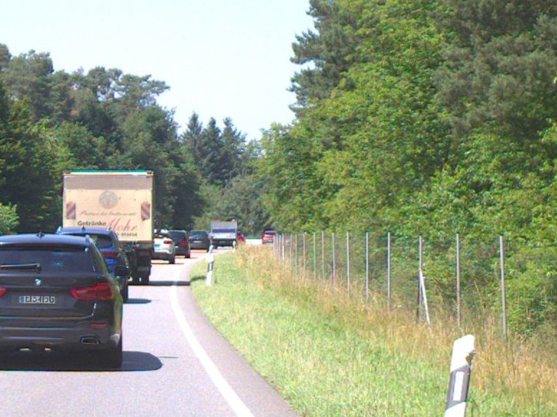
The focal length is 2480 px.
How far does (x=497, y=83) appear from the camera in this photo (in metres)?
56.8

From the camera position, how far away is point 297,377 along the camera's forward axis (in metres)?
24.5

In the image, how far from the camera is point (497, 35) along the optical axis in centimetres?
5654

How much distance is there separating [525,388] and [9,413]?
15.6 ft

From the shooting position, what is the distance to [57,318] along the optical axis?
25.8 meters

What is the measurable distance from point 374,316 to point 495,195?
21170mm

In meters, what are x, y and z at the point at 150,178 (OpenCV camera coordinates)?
(-3.55, -0.84, 69.00)

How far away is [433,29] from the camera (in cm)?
6499

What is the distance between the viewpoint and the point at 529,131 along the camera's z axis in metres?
60.1

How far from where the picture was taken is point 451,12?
190 ft

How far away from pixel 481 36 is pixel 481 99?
2.38 m

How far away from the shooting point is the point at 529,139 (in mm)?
59988

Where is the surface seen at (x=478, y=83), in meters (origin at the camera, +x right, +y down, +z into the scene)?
(4.53, -2.82, 56.74)

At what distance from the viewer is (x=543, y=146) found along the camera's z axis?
194 feet

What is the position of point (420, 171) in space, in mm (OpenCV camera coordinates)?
(3754, -975, 66360)
